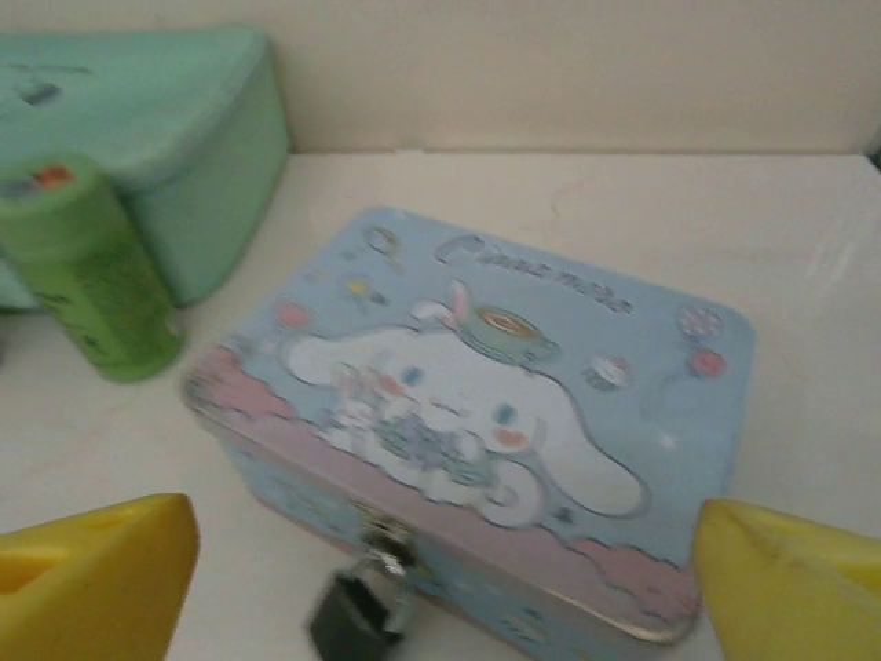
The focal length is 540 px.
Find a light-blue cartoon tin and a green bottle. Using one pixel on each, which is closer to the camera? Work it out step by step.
Light-blue cartoon tin: pixel (552, 372), depth ≈ 18.4 cm
Green bottle: pixel (90, 269), depth ≈ 23.2 cm
Comparison: 18.4 < 23.2
Closer: light-blue cartoon tin
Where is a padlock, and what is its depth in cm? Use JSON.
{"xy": [361, 609], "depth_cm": 17.7}
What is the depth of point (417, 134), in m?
0.465
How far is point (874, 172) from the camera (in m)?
0.396
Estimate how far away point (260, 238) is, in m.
0.367
